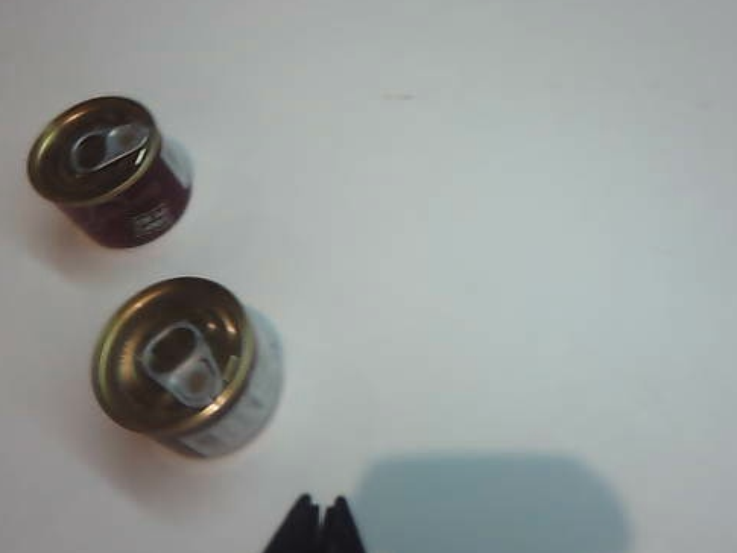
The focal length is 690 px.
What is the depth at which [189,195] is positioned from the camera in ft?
1.01

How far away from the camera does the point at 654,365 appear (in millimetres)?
235

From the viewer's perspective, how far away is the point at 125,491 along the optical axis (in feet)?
0.82

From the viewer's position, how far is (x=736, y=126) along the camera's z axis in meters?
0.27

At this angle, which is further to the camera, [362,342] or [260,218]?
[260,218]

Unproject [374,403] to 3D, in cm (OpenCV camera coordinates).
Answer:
(0.2, 4.5, 24.9)

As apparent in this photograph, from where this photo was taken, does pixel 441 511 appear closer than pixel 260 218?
Yes

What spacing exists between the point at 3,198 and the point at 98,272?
2.88 inches

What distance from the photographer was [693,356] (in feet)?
0.77

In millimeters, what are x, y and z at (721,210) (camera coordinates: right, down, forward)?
(133, -25, 257)

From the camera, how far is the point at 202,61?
351 mm

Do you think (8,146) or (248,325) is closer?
(248,325)

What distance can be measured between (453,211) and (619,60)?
105 mm

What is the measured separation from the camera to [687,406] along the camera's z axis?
0.744 feet

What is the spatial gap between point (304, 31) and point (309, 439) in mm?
208

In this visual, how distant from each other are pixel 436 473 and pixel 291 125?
0.17 m

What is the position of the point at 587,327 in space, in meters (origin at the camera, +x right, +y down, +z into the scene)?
(0.078, 0.018, 0.246)

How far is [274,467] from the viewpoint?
0.804 ft

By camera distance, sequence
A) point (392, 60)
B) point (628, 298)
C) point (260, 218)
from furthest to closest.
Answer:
point (392, 60)
point (260, 218)
point (628, 298)

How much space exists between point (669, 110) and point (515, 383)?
0.14m

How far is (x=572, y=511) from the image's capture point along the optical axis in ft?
0.72

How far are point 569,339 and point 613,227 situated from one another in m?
0.05

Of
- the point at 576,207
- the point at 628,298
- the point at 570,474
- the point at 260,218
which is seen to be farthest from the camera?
the point at 260,218
